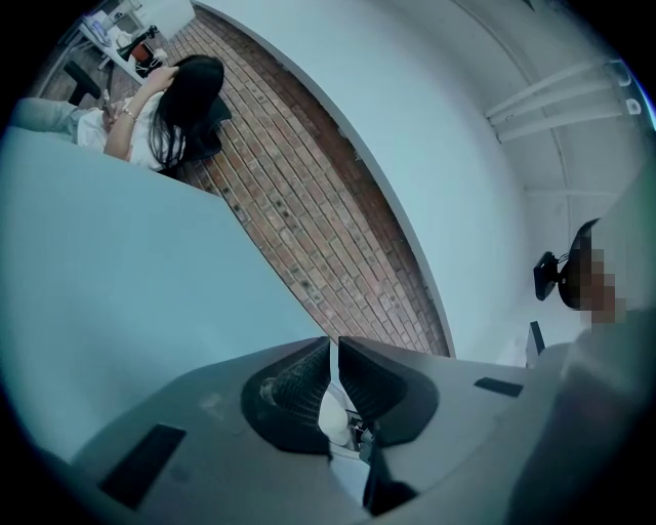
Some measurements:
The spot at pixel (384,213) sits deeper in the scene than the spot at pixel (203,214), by 40.0 centimetres.
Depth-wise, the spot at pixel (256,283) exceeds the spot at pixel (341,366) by 40.7 centimetres.
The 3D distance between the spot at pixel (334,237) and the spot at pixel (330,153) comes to 44.4 centimetres.
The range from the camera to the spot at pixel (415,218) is 69.2 centimetres.
